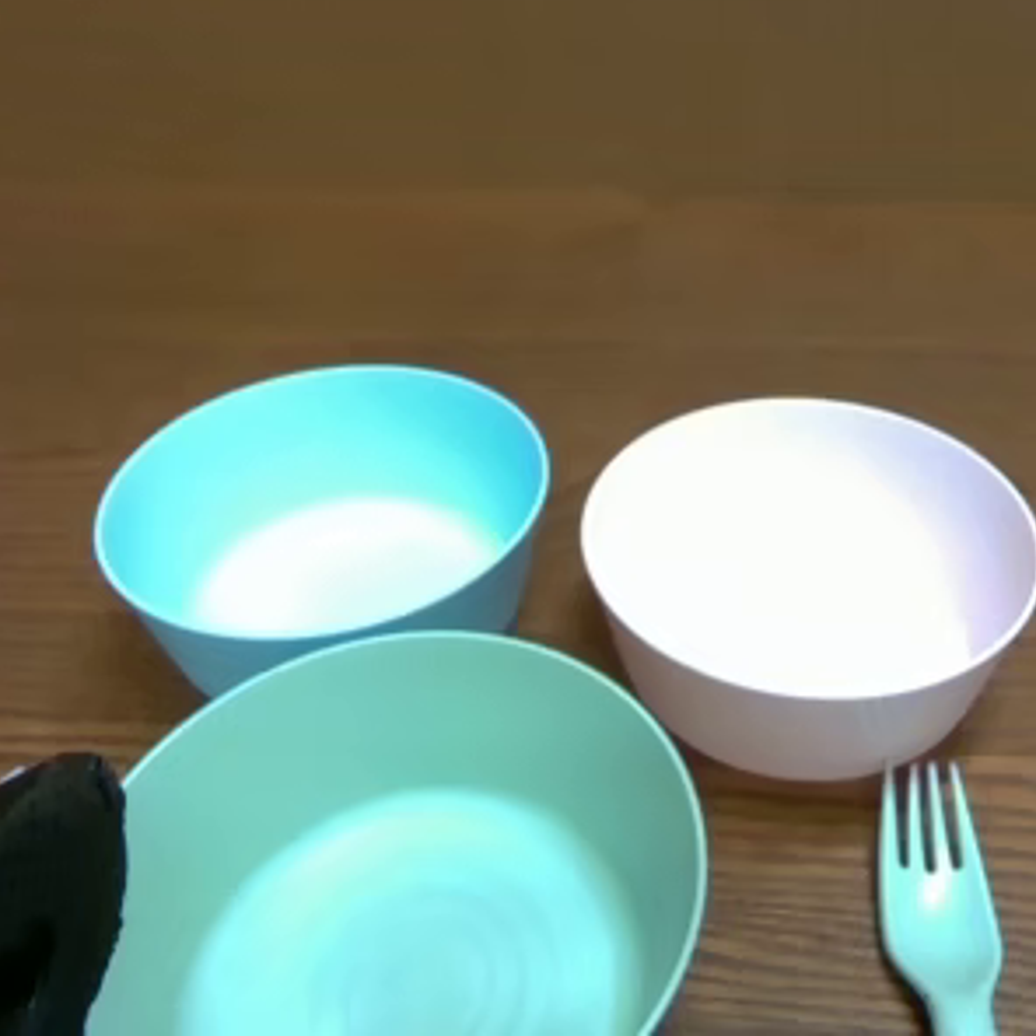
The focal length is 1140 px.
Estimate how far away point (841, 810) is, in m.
0.278
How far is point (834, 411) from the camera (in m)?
0.340
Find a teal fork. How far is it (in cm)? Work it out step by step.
Pixel: (939, 911)
Edges: (880, 906), (991, 896)
Span in pixels = √((991 − 880)² + (906 − 896)²) = 111 px
Physical span ≈ 2.5 cm
Distance from the camera = focal length × physical span ÷ span in pixels = 1140 × 2.5 ÷ 111 = 25.7 cm
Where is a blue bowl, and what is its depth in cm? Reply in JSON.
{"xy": [316, 516], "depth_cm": 36.0}
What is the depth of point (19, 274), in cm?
51.5
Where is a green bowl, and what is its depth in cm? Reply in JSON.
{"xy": [418, 848], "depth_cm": 26.2}
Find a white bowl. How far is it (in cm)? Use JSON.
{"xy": [813, 547], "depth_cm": 34.4}
